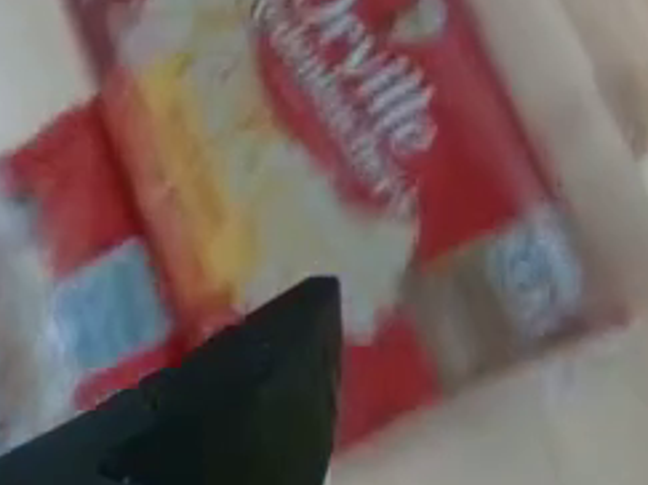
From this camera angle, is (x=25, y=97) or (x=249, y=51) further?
(x=25, y=97)

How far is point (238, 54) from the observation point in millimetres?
214

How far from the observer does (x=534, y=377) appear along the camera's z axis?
18.4 cm

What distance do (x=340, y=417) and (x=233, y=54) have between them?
0.296 ft

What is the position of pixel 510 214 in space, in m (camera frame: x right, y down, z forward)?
(0.039, -0.006, 0.176)

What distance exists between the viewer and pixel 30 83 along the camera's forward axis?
275 millimetres

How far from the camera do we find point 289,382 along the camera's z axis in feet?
0.28

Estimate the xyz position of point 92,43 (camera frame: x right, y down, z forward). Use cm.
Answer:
(-6.2, -5.5, 24.5)

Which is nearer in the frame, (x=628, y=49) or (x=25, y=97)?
(x=628, y=49)

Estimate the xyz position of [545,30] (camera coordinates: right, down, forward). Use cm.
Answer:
(4.9, -4.7, 18.5)

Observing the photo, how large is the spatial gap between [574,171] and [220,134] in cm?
8.7

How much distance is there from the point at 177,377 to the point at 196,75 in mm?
151

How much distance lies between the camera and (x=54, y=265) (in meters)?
0.25

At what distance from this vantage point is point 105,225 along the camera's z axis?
0.774ft

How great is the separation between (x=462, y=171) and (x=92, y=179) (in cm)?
10.7

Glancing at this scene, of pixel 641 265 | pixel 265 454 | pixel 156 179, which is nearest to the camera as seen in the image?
pixel 265 454

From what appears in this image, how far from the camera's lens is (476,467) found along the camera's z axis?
0.627 ft

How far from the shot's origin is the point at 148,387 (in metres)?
0.08

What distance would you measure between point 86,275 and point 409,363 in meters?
0.10

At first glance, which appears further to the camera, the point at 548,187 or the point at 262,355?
the point at 548,187

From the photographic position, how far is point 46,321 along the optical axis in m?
0.25

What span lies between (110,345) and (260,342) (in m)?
0.15

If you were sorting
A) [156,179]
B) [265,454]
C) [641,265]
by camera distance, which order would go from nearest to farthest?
[265,454] → [641,265] → [156,179]
